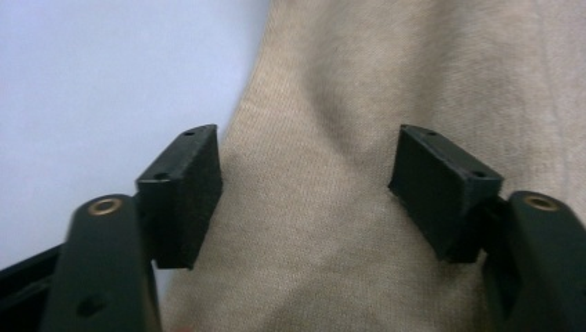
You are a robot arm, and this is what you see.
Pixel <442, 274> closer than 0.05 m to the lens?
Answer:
no
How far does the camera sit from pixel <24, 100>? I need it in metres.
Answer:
I'd say 0.113 m.
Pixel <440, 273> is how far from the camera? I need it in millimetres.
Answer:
89 mm from the camera.
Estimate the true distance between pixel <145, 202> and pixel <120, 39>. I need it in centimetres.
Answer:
It's about 9.4 cm.
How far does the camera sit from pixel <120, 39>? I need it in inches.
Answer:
The depth is 5.1 in.
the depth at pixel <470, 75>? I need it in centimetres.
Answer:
Maybe 11.3 cm.
